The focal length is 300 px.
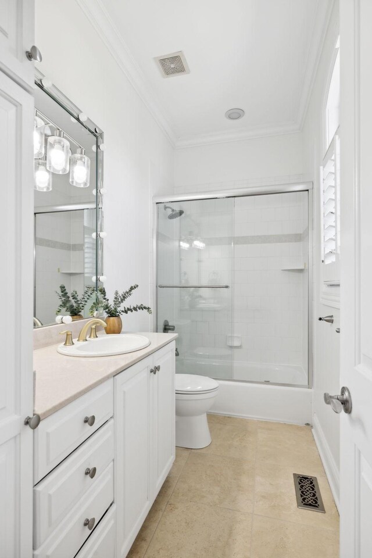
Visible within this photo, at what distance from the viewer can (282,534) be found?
1379 millimetres

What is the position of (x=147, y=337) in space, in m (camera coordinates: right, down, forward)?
(-0.21, 0.33, 1.68)

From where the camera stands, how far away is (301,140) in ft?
9.80

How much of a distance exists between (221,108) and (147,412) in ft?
8.57

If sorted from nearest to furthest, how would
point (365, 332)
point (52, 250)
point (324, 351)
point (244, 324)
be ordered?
1. point (365, 332)
2. point (52, 250)
3. point (324, 351)
4. point (244, 324)

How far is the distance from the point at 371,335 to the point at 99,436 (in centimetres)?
85

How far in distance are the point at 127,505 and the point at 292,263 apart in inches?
97.8

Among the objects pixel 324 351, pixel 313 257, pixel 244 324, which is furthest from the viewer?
pixel 244 324

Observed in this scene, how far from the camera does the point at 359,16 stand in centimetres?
66

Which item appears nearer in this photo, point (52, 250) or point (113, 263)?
point (52, 250)

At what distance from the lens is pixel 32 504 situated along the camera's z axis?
2.29ft

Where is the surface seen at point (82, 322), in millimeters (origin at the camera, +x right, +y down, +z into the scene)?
(-593, 247, 1732)

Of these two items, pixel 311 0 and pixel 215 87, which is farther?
pixel 215 87

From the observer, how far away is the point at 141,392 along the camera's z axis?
131cm

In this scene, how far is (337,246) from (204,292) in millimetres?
1374

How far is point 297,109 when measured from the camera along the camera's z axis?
9.06ft

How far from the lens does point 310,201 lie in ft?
8.06

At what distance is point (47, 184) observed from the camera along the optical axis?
149cm

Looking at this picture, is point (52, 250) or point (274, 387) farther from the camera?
point (274, 387)

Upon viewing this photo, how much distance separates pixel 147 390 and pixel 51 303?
2.12 feet

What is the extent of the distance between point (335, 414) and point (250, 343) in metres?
1.23

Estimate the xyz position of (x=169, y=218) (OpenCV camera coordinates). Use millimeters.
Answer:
(-155, -563, 2838)

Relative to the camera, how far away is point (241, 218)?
3232 millimetres
